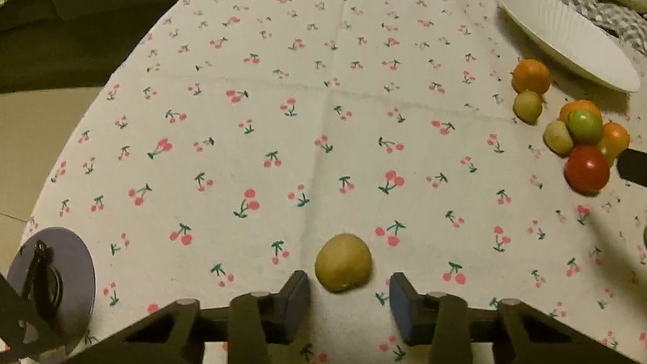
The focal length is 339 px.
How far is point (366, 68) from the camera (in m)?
0.259
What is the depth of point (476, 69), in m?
0.281
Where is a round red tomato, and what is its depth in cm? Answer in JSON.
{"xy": [586, 168], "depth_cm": 20.9}
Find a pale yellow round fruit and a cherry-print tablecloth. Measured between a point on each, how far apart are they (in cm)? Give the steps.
Pale yellow round fruit: at (344, 262), depth ≈ 15.6 cm
Cherry-print tablecloth: at (263, 99), depth ≈ 22.7 cm
Gap across the image ≈ 11.6 cm
Depth gap = 22.7 − 15.6 = 7.1 cm
Distance = √(gap across the image² + depth gap²) = √(11.6² + 7.1²) = 13.6 cm
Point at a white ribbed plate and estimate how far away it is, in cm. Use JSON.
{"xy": [567, 31], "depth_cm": 35.6}
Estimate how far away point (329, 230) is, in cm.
18.2
